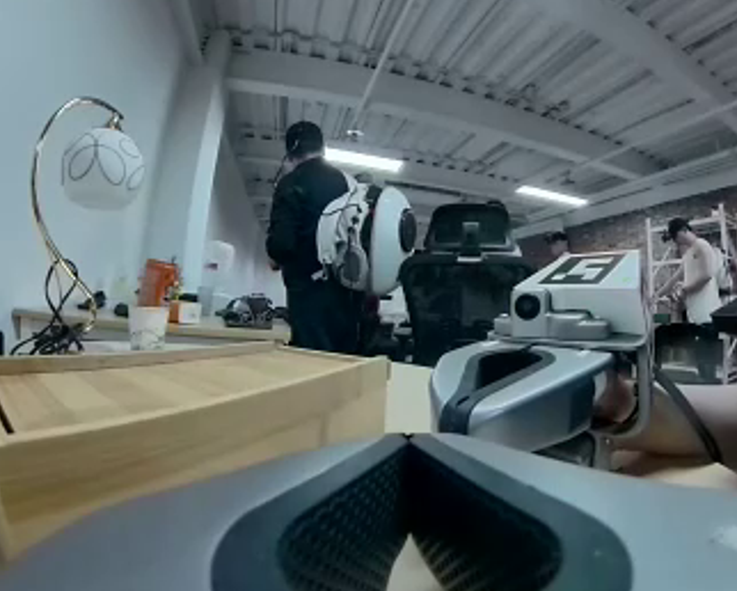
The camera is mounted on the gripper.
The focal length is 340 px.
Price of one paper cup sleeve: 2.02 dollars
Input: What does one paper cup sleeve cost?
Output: One paper cup sleeve costs 2.02 dollars.
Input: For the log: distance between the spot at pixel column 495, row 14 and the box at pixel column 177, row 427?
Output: About 276.5 centimeters.
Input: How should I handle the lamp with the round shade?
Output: Hold it by its curved metal stem or base and avoid pressing on the round shade, which may be fragile.
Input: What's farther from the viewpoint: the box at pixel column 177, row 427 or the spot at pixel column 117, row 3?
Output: The spot at pixel column 117, row 3.
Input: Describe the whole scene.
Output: A gripper fills the foreground, with a second grey gripper carrying a camera and a black-and-white marker to the right and a light wooden item to the left. Behind them are a lamp, a cluttered table, a black office chair and a person in dark clothes wearing a large white backpack. Other people stand farther back in a workshop-like room with a white beamed ceiling.
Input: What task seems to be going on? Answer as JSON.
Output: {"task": "tabletop manipulation with hand-held grippers", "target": "possibly the light wooden item", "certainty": "low"}
